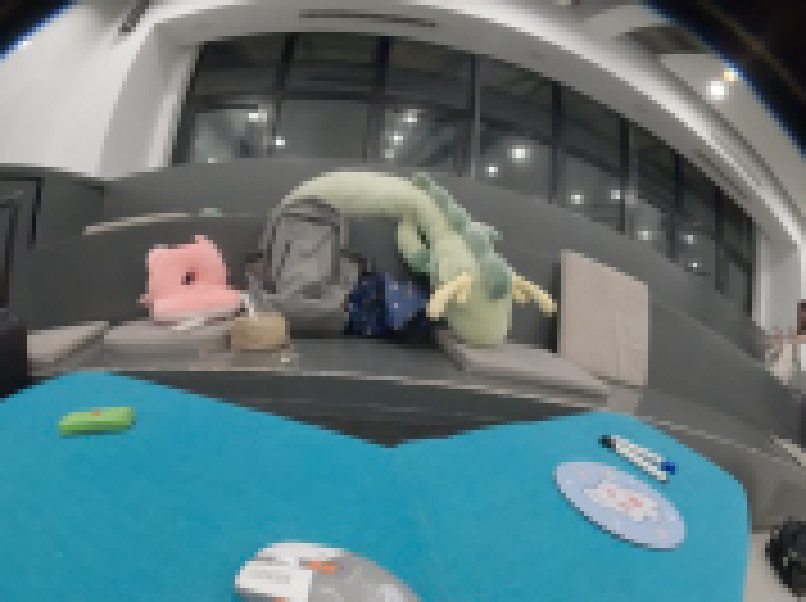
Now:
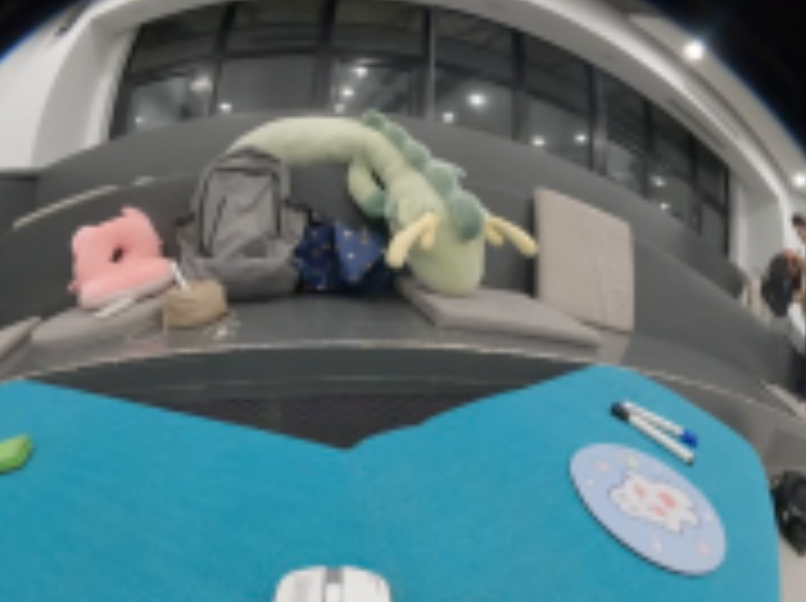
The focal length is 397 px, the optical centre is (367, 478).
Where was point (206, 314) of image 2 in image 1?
[271, 342]
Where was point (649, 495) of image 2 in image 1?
[619, 496]
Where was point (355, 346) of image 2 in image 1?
[397, 381]
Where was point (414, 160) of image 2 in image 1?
[455, 223]
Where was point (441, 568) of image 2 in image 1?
[453, 514]
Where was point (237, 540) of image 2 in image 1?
[316, 486]
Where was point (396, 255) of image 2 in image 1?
[434, 308]
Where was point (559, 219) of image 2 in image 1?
[581, 281]
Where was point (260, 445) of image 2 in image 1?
[327, 438]
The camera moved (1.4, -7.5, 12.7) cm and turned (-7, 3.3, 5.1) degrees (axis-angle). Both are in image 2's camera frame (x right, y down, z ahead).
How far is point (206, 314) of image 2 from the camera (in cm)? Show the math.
Match in image 1: (271, 342)
Lens distortion: too large to triangulate
Depth by eye ≈ 71.9 cm
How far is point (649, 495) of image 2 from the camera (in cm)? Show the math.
Match in image 1: (619, 496)
Lens distortion: too large to triangulate
Depth by eye ≈ 32.1 cm
